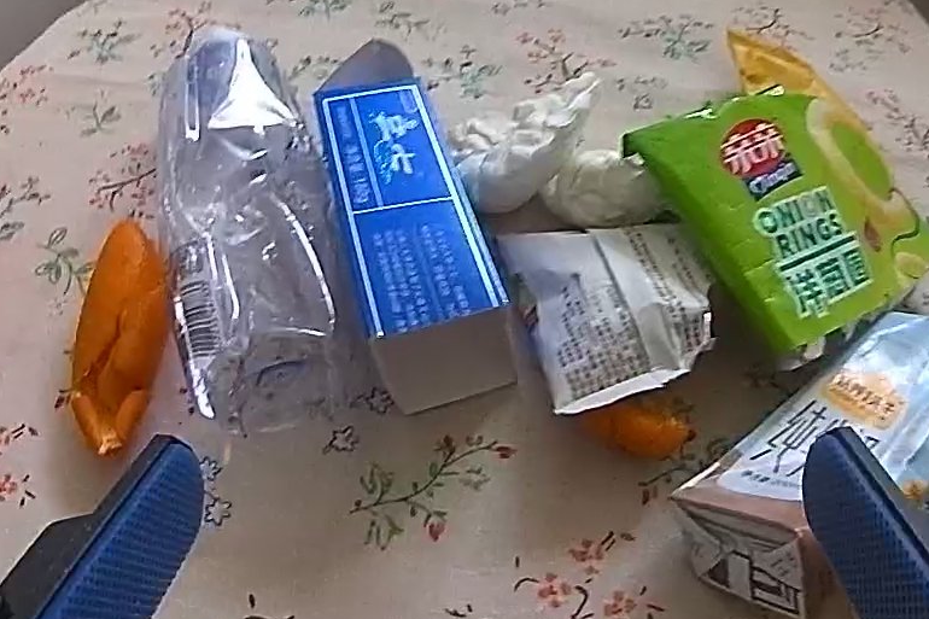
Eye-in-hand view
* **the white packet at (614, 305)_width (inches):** 2.5
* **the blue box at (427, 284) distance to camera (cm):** 20.7
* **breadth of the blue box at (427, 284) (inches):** 1.6
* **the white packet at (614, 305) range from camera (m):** 0.237
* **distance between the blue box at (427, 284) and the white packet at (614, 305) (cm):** 6.5
